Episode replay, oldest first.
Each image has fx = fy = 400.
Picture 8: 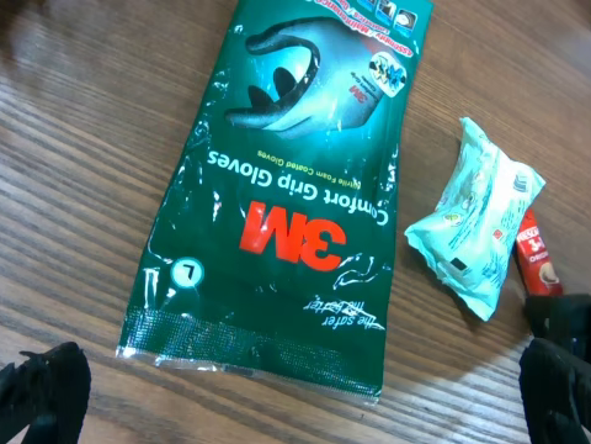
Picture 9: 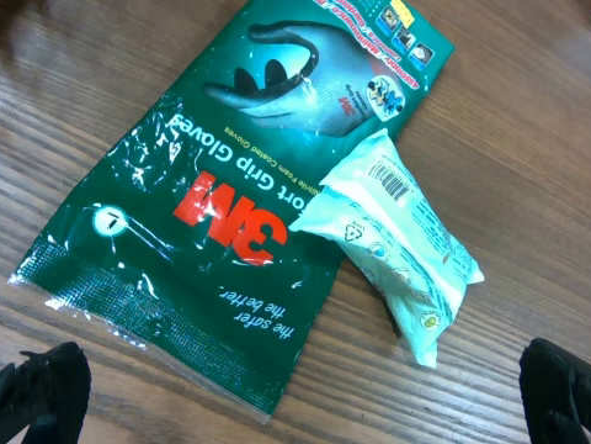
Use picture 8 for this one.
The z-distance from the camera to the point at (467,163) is 266 mm.
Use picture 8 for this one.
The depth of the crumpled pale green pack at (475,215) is 243 mm.
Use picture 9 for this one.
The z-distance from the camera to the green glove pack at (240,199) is 220 mm.
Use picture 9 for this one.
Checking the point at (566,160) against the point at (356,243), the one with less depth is the point at (356,243).
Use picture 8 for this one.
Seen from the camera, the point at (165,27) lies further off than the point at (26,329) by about 59 mm.
